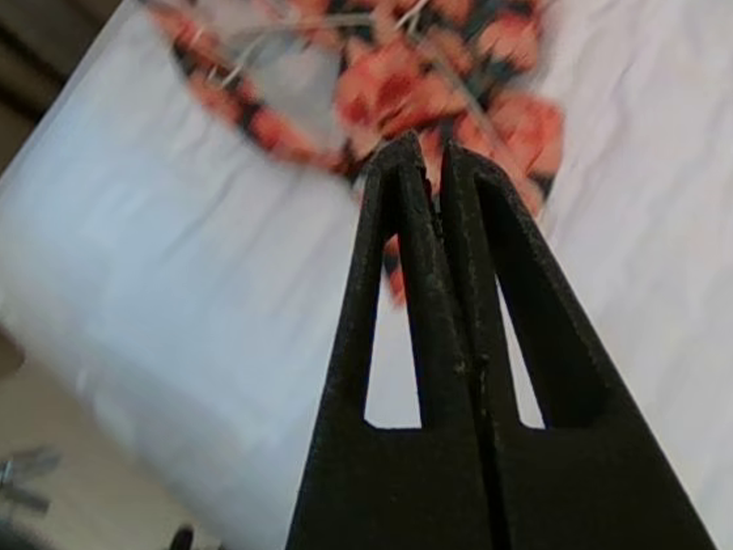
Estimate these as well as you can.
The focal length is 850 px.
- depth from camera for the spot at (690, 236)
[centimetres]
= 67.1
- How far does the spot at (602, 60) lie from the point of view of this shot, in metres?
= 0.737
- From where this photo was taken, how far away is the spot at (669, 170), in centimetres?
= 69.1
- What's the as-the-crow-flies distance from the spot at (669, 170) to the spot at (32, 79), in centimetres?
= 116.5
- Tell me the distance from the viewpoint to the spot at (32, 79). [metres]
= 1.455
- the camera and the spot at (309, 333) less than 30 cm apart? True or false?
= False
